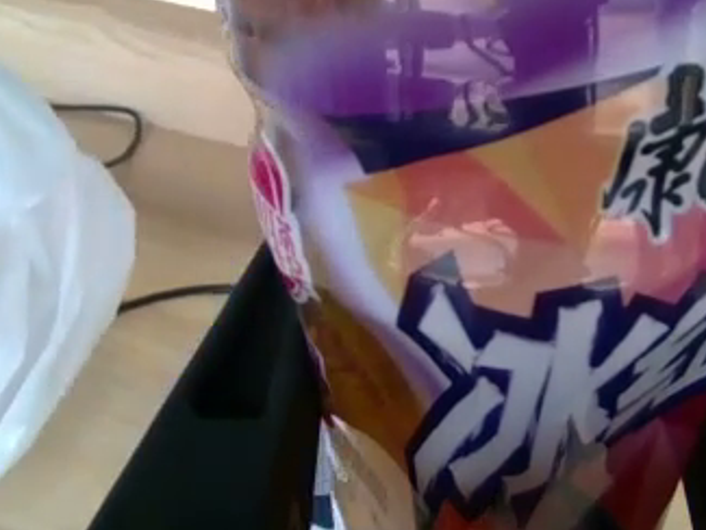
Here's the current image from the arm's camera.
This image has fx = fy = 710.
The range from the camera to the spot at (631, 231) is 6.1 cm.
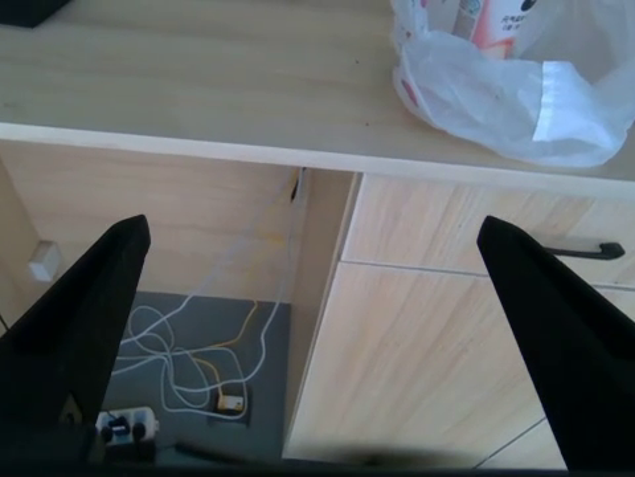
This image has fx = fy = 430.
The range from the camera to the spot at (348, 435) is 91.4 cm.
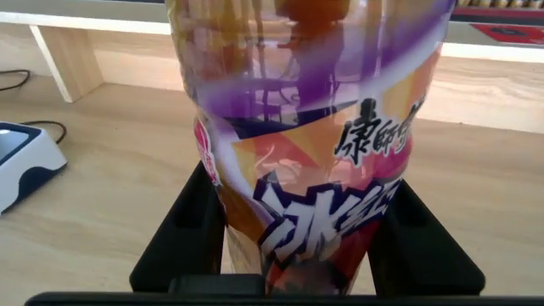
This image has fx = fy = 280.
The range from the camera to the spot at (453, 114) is 53.5 cm.
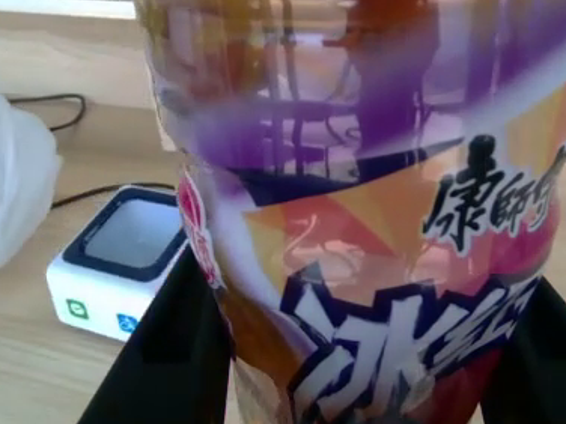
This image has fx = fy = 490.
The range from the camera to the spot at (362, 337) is 7.0 cm.
